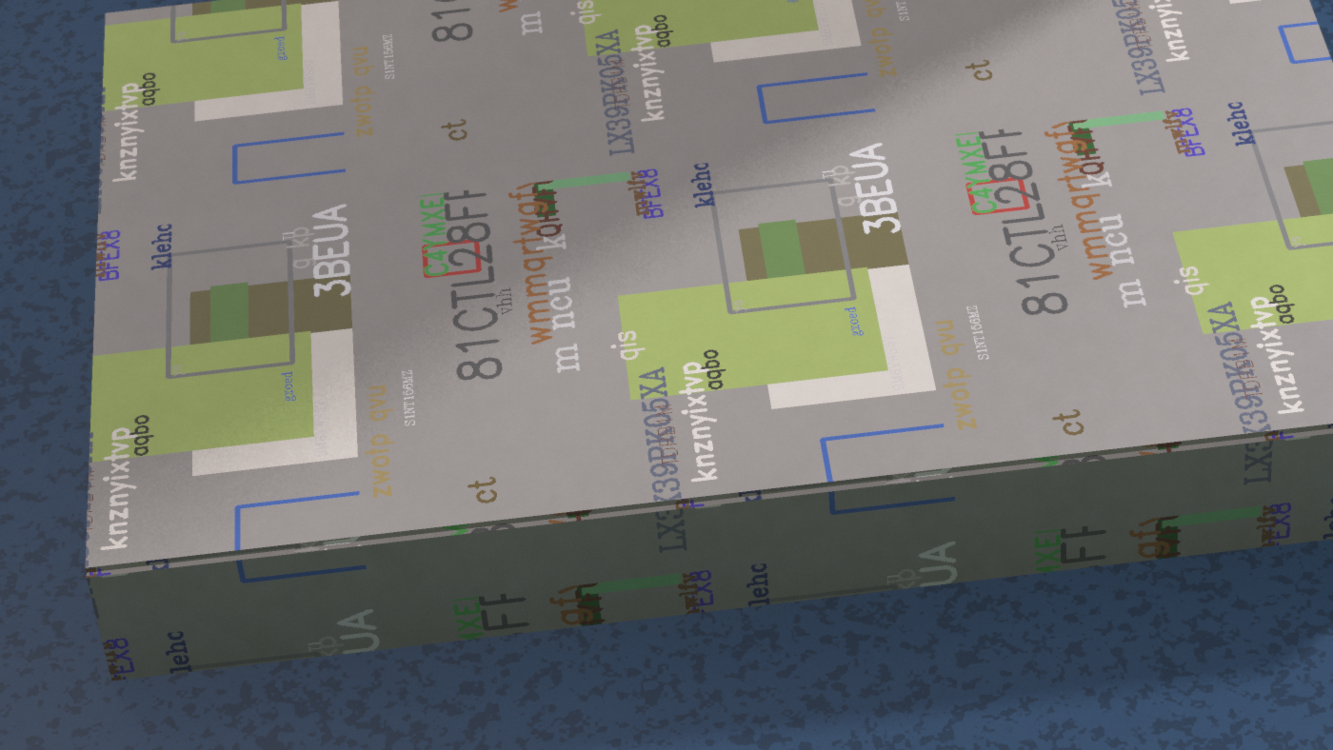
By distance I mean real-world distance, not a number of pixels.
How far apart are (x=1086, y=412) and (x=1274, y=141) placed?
70mm

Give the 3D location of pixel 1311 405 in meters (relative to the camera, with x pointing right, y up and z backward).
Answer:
(0.094, -0.004, -0.546)

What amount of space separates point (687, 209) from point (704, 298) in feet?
0.071

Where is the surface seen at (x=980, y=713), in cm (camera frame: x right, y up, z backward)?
(4.5, -4.8, -53.6)

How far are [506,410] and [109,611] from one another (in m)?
0.065

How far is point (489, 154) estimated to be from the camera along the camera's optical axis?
1.981 feet

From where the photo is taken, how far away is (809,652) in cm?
54.7

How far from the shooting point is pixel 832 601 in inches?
21.85

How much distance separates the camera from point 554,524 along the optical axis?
0.541 metres

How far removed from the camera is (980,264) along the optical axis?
575mm

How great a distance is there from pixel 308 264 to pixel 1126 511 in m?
0.134

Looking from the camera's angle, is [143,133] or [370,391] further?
[143,133]

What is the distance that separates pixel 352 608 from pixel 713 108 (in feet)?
0.366

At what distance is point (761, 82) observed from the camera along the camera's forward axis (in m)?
0.613

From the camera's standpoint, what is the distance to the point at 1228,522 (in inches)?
21.75

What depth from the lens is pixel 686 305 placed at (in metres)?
0.572

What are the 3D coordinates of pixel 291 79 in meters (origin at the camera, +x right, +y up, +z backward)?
(-0.062, 0.049, -0.623)

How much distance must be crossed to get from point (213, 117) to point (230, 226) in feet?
0.095

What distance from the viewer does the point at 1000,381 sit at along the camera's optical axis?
555 mm

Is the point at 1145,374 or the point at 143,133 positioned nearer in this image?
the point at 1145,374
